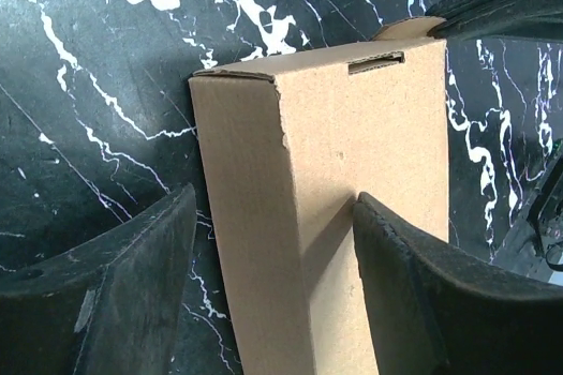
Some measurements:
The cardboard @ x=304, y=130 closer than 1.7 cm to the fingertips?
No
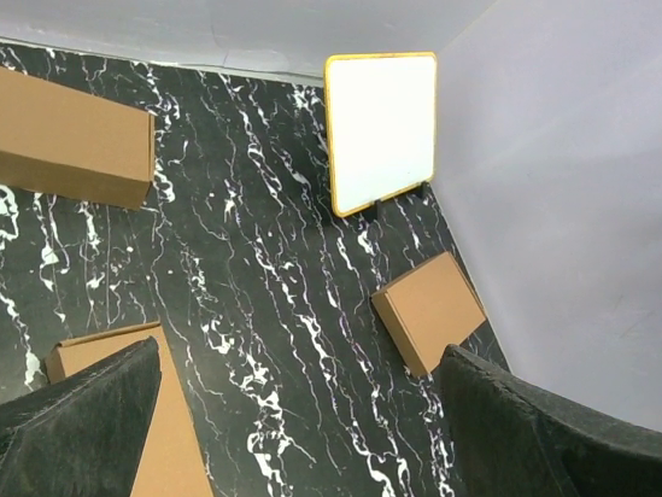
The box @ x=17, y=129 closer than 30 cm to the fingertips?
No
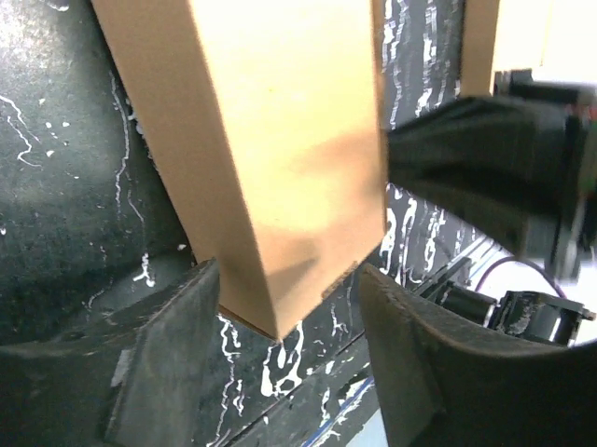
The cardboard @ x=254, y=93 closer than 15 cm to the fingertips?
Yes
